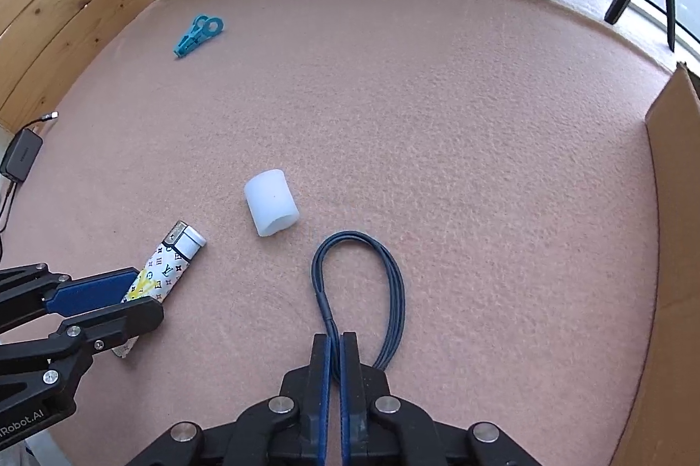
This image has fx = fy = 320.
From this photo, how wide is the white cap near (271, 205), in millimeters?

21

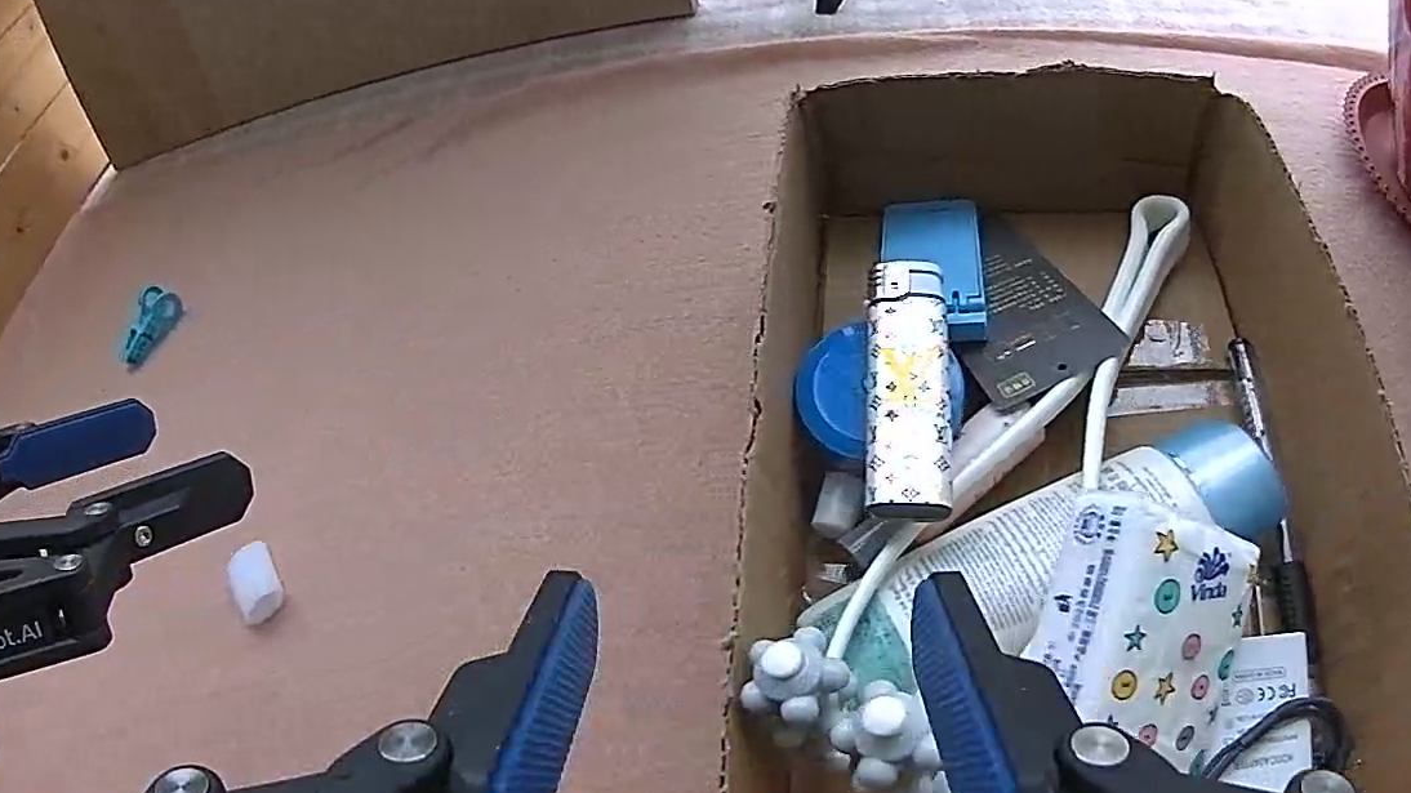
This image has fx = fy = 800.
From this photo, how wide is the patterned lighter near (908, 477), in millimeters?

23

